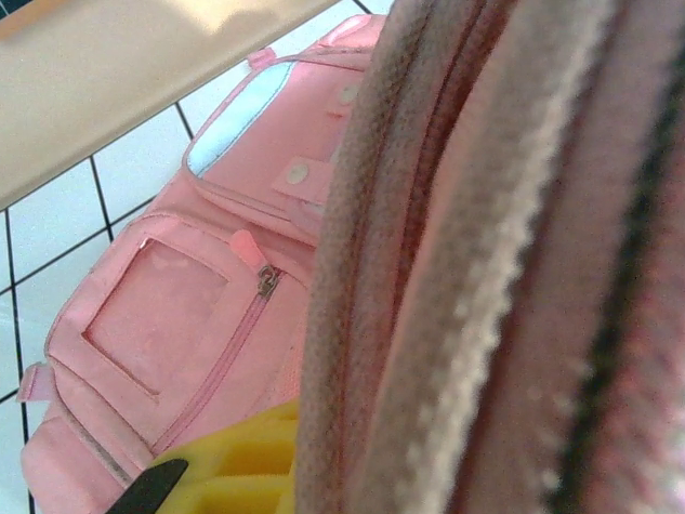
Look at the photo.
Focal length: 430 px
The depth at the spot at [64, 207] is 0.397 m.
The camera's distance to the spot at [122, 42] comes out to 0.386 m.
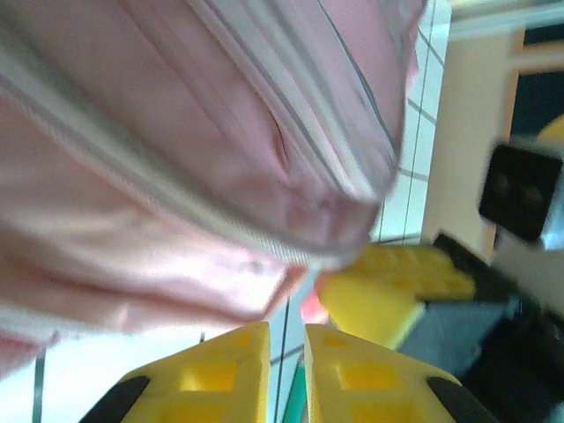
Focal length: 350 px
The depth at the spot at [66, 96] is 0.093 m.
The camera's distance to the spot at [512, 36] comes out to 0.606 m.
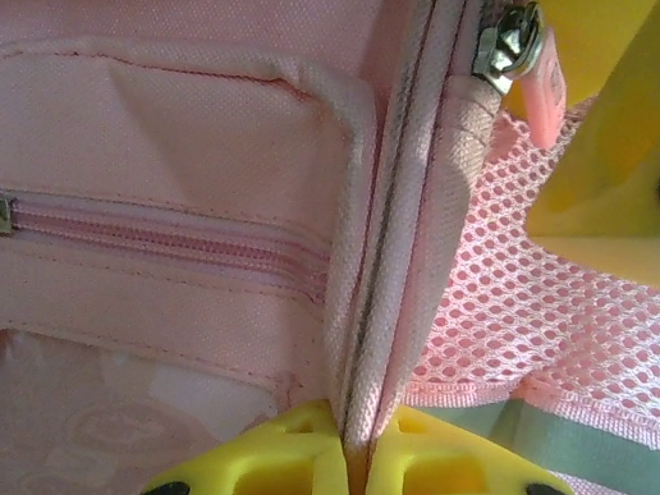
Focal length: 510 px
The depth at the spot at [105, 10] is 0.117 m.
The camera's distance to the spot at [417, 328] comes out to 0.078 m.
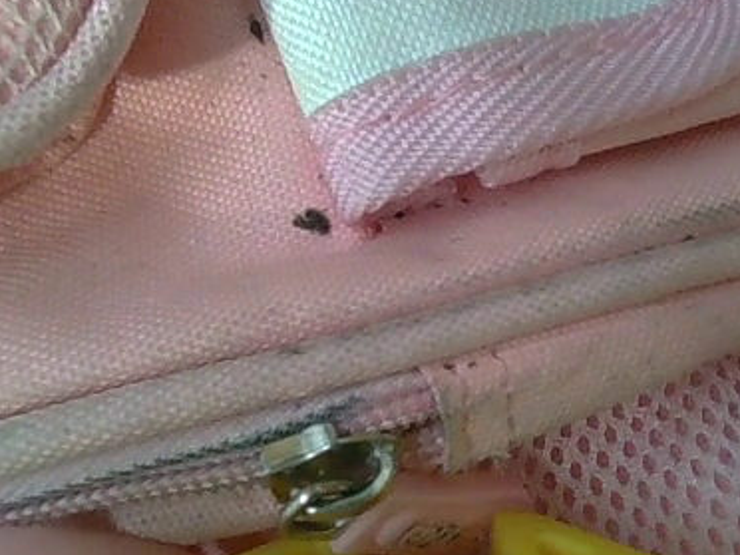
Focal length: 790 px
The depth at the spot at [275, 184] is 0.095 m.
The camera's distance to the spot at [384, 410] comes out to 0.088 m.
